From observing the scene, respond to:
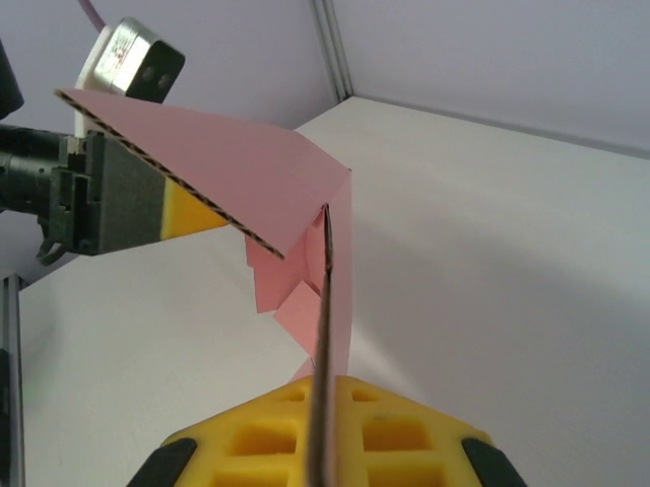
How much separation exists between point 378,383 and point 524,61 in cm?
45.4

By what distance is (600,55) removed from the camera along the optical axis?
0.44 m

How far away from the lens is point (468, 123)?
0.60 m

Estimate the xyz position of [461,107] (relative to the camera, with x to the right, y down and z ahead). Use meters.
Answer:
(0.218, -0.221, 0.641)

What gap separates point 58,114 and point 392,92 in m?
0.57

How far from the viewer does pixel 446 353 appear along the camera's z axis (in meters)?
0.34

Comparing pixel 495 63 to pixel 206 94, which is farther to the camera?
pixel 206 94

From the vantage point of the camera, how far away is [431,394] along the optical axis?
1.031ft

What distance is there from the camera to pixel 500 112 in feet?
1.93

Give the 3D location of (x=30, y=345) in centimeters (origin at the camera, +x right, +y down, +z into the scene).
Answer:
(-38.8, 13.5, 51.4)

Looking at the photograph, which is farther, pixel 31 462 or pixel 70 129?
pixel 70 129

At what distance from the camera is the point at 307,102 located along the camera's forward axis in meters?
0.84

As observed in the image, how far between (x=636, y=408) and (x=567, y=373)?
4.3cm

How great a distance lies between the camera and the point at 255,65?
0.75 m

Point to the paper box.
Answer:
(224,167)

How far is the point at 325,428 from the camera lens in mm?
67

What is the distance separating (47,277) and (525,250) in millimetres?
696

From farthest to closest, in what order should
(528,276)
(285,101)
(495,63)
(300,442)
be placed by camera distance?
(285,101)
(495,63)
(528,276)
(300,442)
